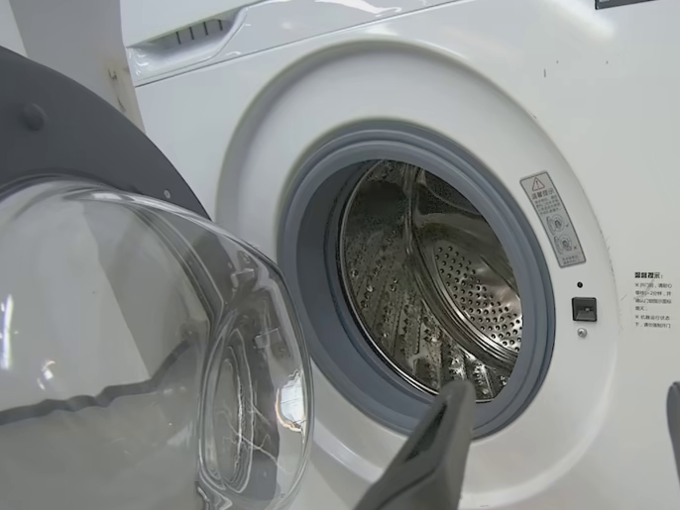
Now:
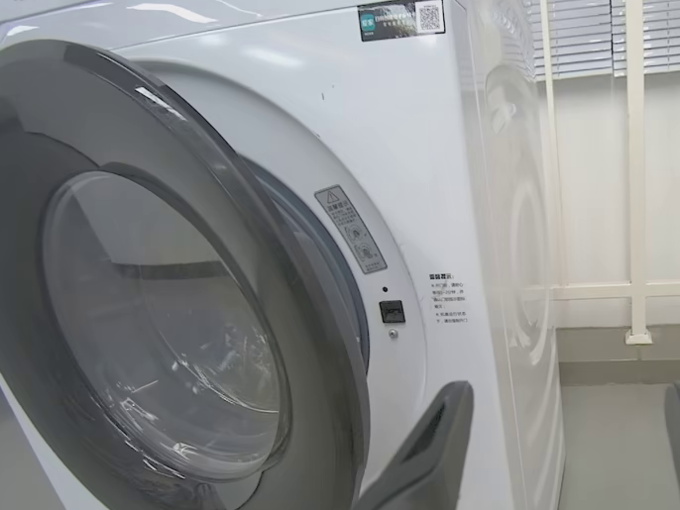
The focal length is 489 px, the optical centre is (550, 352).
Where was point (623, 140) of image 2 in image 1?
out of view
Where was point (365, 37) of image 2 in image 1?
[599, 4]
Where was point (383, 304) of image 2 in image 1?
[575, 300]
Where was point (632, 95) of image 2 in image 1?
out of view
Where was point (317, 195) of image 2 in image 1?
[522, 182]
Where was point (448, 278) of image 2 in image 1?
[656, 278]
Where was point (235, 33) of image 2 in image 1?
[465, 6]
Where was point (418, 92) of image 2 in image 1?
[653, 65]
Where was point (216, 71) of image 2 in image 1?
[439, 50]
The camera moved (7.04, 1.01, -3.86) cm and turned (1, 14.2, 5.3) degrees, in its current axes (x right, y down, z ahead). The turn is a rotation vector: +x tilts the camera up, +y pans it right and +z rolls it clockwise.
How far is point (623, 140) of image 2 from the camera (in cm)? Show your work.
Same point in image 1: out of view, so can't triangulate
Depth ≈ 135.9 cm
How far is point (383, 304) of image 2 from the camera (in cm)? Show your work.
Same point in image 1: (575, 300)
Lens distortion: small
Corrected for the turn = (575, 300) rotated by (-1, -14.2, -5.3) degrees = (448, 311)
Shift in x = 448 - 383 = 65 px
Pixels from centre = 448 - 550 = -102 px
Depth = (focal length · move right - pixels from centre · move ahead) / shift = (489 · 7.04 - (-102) · (-3.86)) / 65 = (3442.56 - 393.72) / 65 = 3048.84 / 65 = 46.9 cm
